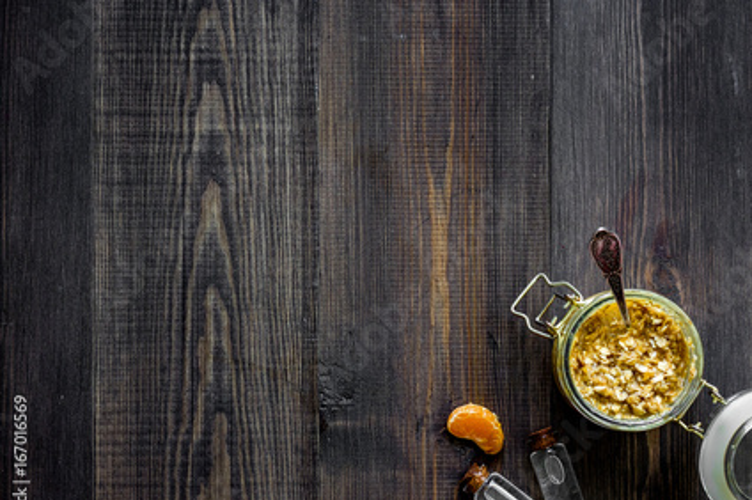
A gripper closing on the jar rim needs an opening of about 96 mm.
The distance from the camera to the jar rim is 747 mm.
